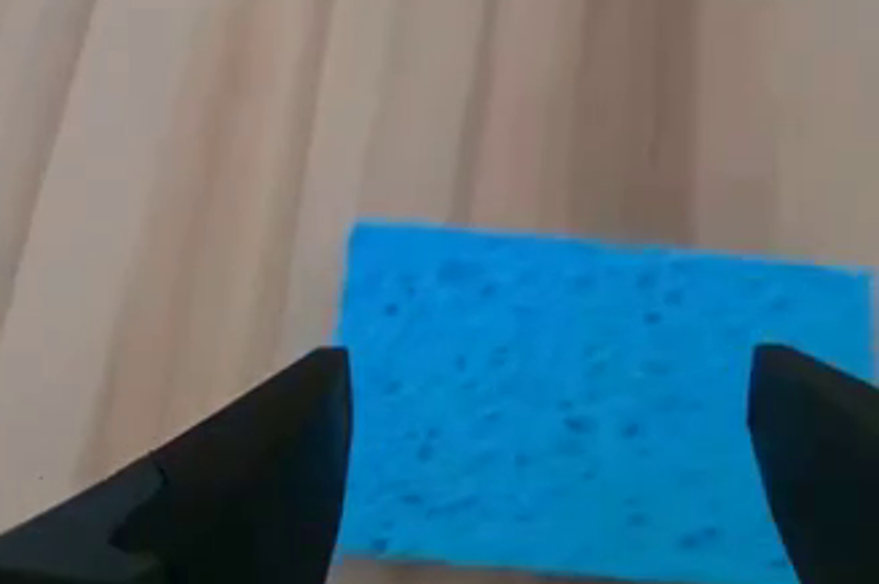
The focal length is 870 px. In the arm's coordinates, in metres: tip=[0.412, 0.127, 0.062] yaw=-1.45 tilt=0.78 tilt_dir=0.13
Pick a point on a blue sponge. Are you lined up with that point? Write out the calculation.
Blue sponge: pixel (553, 352)
Going straight down, the gripper lands at: (538, 466)
Gap right in the picture ~ 0.003 m
Gap up in the picture ~ 0.021 m
Picture right, in the arm's axes = (cos(yaw), sin(yaw)) = (cos(-1.45), sin(-1.45)) = (0.121, -0.993)
Picture up, in the arm's axes = (-sin(yaw), cos(yaw)) = (0.993, 0.121)
Move = gap right * picture right + gap up * picture up = 0.003 * (0.121, -0.993) + 0.021 * (0.993, 0.121) = (0.021, 0.000) m
New position = tip + move = (0.412, 0.127) + (0.021, 0.000) = (0.433, 0.127) m
Length of the move = sqrt(0.021**2 + 0.000**2) = 0.021 m
Lined up (within 0.02 m)? 0.021 >= 0.02, so no
